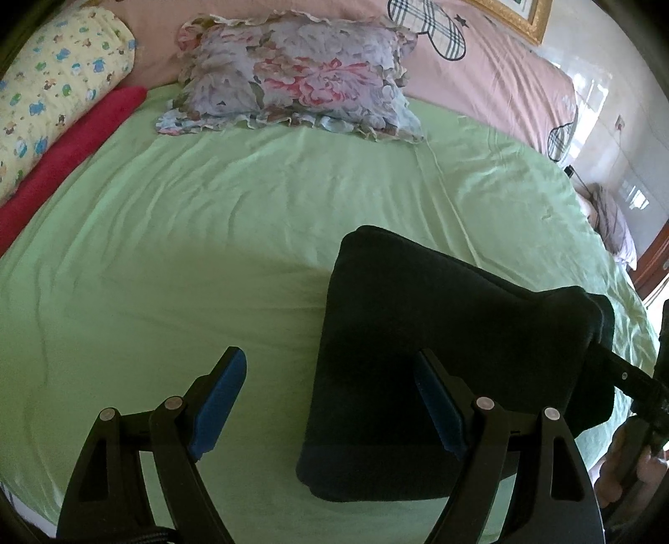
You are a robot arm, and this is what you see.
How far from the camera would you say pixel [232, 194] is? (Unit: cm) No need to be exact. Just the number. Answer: 25
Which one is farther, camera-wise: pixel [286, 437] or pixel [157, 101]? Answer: pixel [157, 101]
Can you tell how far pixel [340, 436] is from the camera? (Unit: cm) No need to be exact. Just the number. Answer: 10
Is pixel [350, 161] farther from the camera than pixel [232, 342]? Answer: Yes
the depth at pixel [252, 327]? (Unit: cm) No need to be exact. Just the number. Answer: 18
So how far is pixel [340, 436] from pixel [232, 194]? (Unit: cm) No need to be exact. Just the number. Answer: 24
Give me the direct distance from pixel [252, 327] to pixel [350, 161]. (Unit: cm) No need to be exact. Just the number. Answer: 26
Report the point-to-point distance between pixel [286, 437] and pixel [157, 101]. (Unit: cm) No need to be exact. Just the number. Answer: 60
